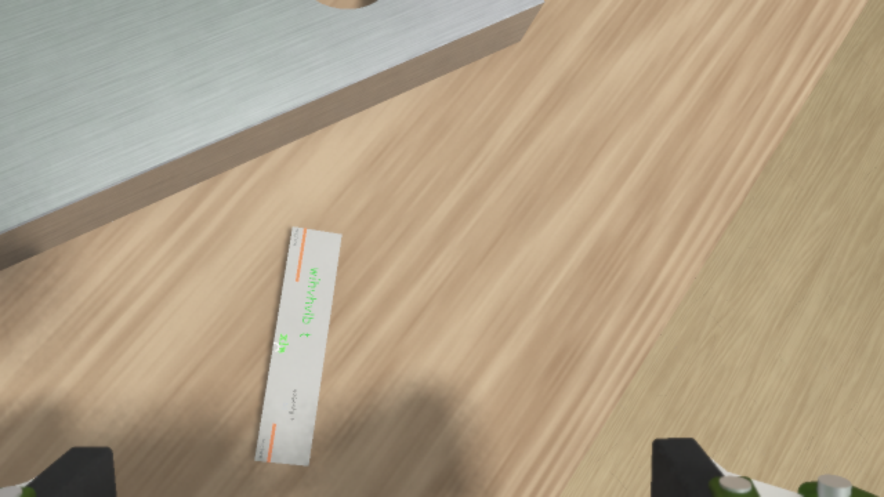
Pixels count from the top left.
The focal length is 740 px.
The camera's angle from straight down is 18 deg.
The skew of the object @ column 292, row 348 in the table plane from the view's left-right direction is 84 deg.
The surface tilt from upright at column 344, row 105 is 0 deg.
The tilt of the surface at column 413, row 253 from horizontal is 0 deg.
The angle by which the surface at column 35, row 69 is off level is 0 deg.
